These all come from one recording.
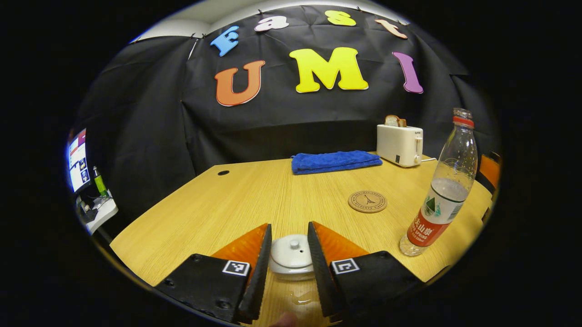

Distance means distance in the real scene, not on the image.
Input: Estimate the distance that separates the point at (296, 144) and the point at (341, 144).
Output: About 21.2cm
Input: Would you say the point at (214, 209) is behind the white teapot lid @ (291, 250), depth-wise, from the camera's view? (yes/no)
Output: Yes
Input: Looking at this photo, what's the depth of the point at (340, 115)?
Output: About 57.7cm
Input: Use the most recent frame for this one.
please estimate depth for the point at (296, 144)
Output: About 66.4cm
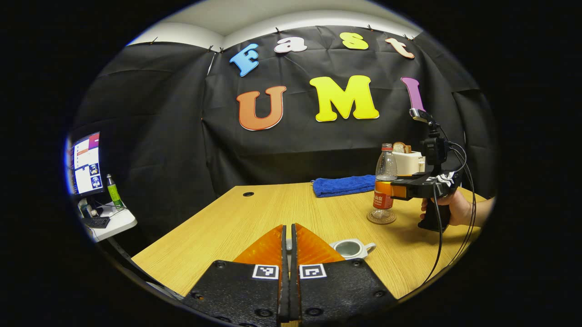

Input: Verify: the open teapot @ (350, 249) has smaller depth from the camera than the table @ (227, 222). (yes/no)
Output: Yes
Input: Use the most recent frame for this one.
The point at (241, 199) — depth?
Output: About 58.5cm
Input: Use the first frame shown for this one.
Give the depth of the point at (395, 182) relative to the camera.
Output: About 33.2cm
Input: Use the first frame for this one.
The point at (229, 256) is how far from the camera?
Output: About 7.8cm
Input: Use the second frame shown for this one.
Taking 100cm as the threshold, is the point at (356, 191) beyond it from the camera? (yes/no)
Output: No
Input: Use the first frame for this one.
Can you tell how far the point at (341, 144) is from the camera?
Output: About 63.2cm
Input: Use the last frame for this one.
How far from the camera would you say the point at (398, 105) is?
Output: About 57.6cm
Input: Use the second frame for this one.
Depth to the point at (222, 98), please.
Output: About 77.1cm
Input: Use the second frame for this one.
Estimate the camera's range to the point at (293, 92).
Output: About 71.3cm
